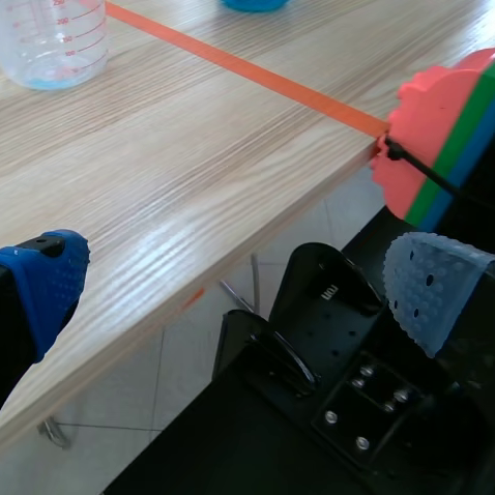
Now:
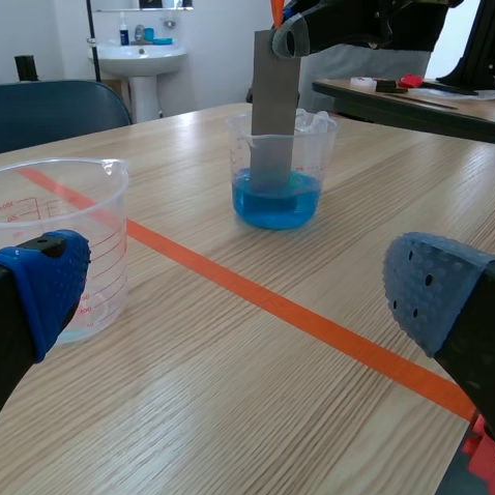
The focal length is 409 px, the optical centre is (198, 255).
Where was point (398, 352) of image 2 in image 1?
[335, 98]
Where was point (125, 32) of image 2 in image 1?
out of view
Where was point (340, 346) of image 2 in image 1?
[288, 93]
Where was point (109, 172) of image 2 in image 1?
out of view
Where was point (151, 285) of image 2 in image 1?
[132, 53]
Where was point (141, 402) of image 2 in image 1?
[119, 125]
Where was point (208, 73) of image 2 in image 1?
out of view
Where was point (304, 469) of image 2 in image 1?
[239, 160]
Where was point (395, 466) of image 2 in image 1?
[307, 160]
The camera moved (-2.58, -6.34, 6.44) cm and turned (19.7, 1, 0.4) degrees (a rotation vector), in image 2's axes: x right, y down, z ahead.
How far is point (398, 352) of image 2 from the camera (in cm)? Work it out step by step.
In image 1: (335, 98)
Lens distortion: small
Without the rotation = (335, 98) rotated by (-19.7, -1, -0.4) degrees = (318, 245)
Disparity in y = 245 - 352 = -107 px
Pixels from centre = 245 - 255 = -10 px
Depth = (focal length * move down - pixels from centre * move ahead) / disparity = (409 * (-6.34) - (-10) * 6.44) / (-107) = (-2593.06 - (-64.4)) / (-107) = -2528.66 / (-107) = 23.6 cm
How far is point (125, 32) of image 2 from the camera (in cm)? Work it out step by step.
In image 1: out of view, so can't triangulate
Estimated depth ~ 212.5 cm
